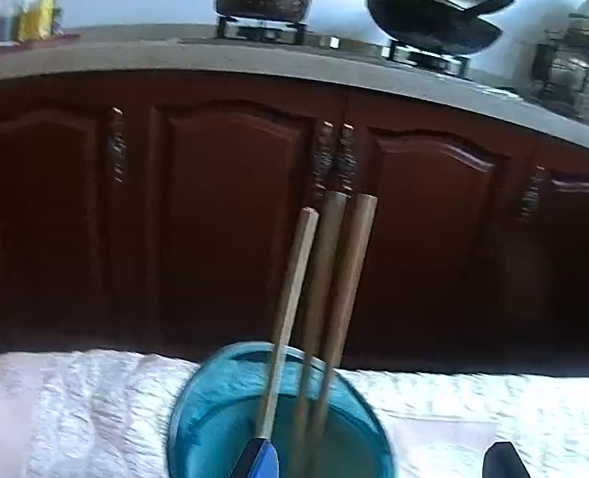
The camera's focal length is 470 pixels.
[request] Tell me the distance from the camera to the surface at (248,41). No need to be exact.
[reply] ~967 mm.
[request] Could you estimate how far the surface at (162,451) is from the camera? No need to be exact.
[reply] ~310 mm.
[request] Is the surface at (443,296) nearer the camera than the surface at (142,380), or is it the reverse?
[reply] The surface at (142,380).
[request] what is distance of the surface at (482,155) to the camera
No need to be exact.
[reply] ~886 mm.
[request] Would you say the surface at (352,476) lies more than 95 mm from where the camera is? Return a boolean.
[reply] True
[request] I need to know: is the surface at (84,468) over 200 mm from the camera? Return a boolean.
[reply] True
